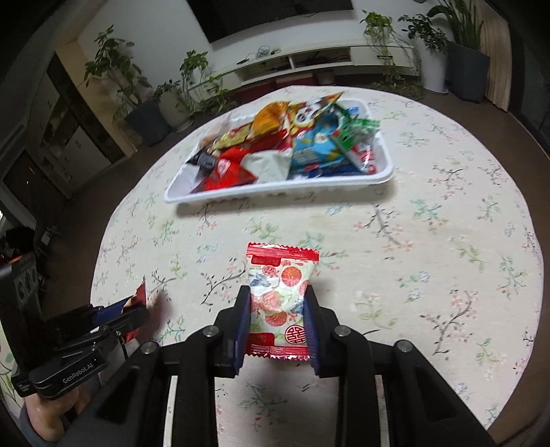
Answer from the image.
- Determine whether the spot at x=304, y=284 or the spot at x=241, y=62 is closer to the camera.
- The spot at x=304, y=284 is closer to the camera.
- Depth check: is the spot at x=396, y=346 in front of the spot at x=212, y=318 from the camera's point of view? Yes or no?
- Yes.
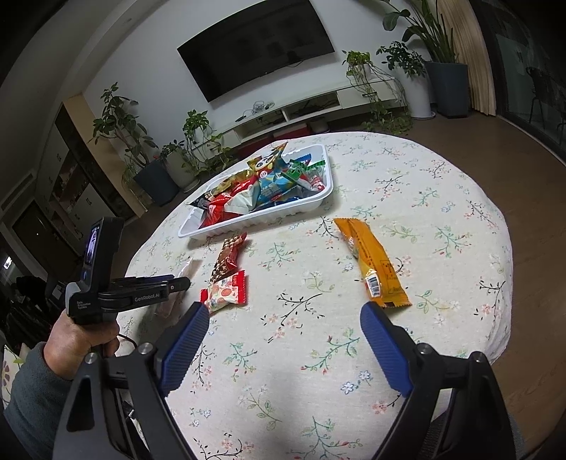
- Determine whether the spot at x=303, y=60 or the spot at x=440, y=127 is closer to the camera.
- The spot at x=440, y=127 is closer to the camera.
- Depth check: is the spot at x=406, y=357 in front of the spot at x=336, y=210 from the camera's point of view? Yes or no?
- Yes.
